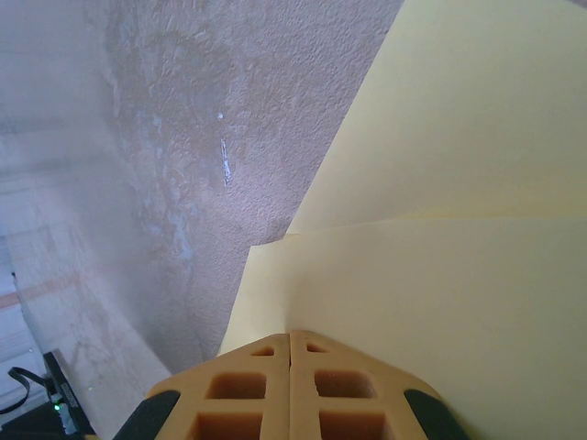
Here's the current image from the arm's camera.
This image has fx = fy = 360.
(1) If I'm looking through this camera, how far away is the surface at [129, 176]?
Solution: 5.7 in
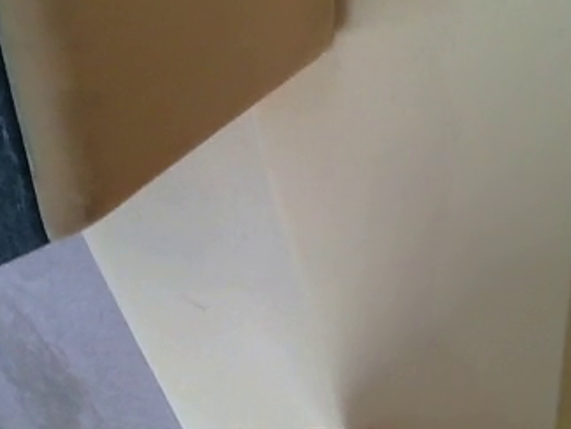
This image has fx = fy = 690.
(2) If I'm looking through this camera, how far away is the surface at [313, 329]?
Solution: 3.9 in
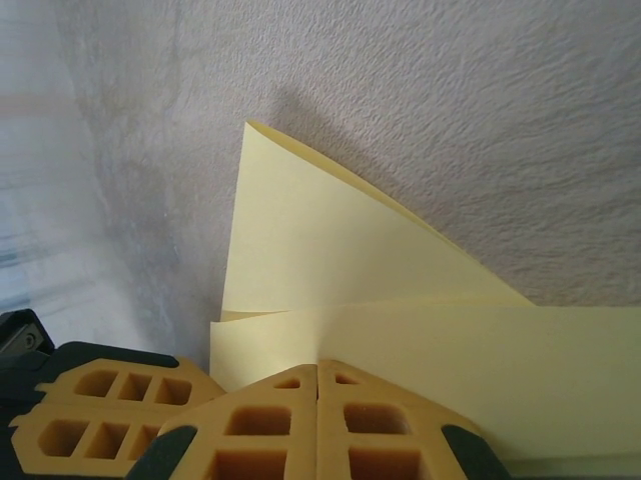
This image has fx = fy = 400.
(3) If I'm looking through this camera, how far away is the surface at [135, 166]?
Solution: 5.7 in
